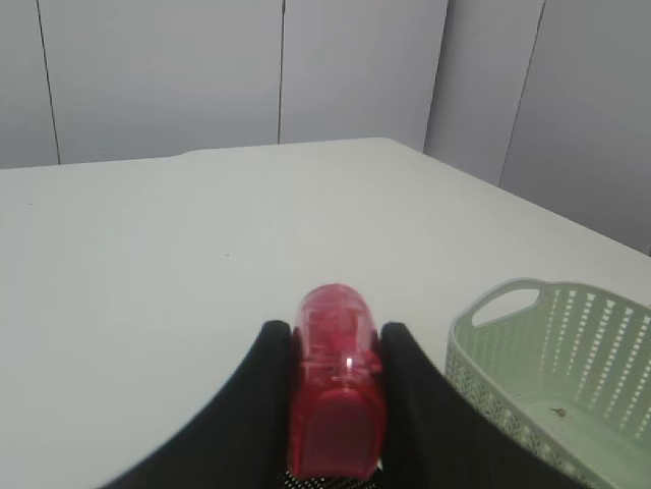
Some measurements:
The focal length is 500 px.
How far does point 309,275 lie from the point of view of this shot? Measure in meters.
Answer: 0.501 m
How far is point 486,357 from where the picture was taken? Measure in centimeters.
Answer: 33.7 cm
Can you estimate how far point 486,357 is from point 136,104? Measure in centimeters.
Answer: 72.1 cm
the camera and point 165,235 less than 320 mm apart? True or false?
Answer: false
